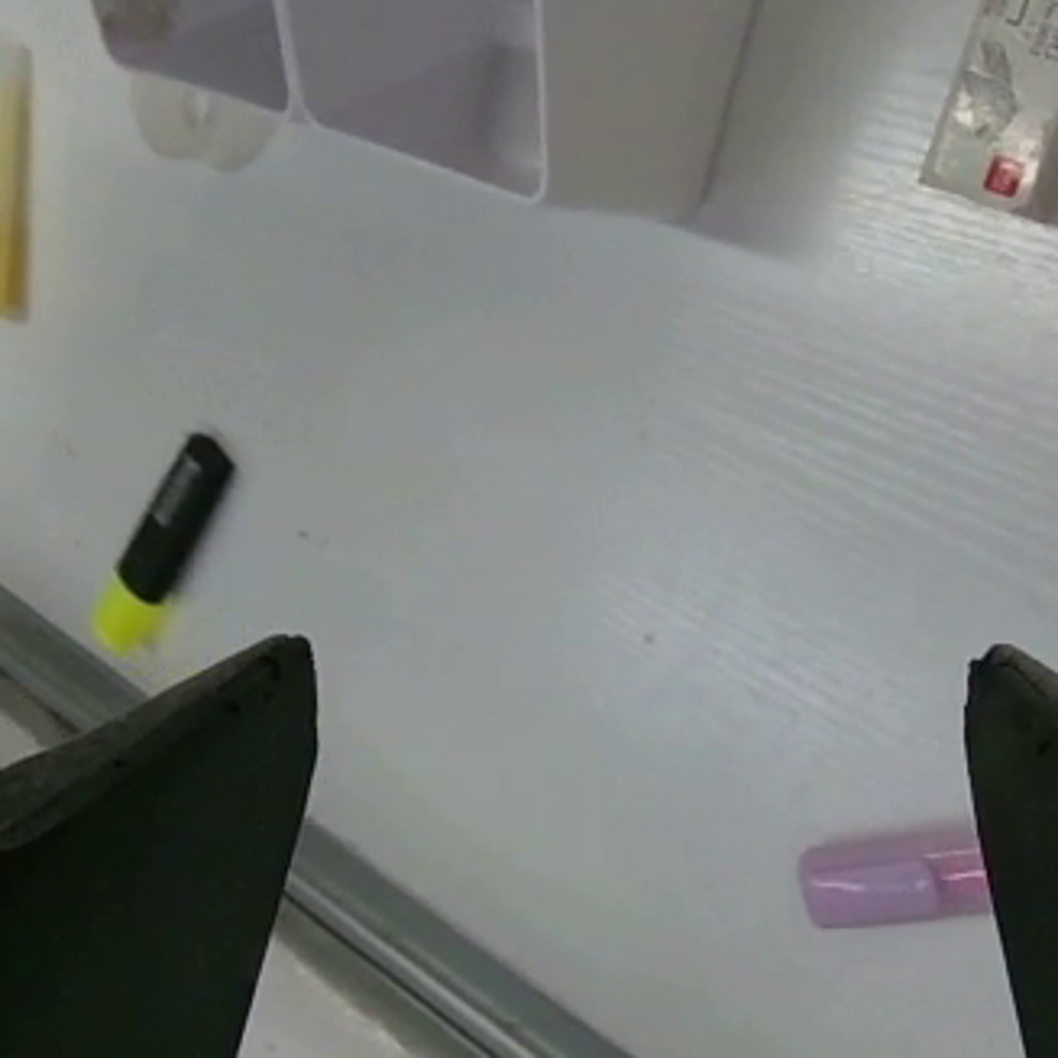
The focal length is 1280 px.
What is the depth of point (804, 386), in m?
0.358
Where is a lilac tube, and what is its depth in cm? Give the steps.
Location: (888, 875)
Endpoints: (887, 831), (898, 924)
Apparent size = √((898 − 887)² + (924 − 831)²) = 94 px
Actual size ≈ 2.5 cm
Distance from the camera = focal length × actual size ÷ apparent size = 1280 × 2.5 ÷ 94 = 34.0 cm
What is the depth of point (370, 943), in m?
0.485
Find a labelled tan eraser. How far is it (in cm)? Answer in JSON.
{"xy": [1020, 85], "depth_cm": 30.1}
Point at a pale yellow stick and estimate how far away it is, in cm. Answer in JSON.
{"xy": [1, 176], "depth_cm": 55.1}
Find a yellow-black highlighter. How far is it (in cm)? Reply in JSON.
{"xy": [166, 541], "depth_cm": 50.2}
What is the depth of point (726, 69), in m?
0.351
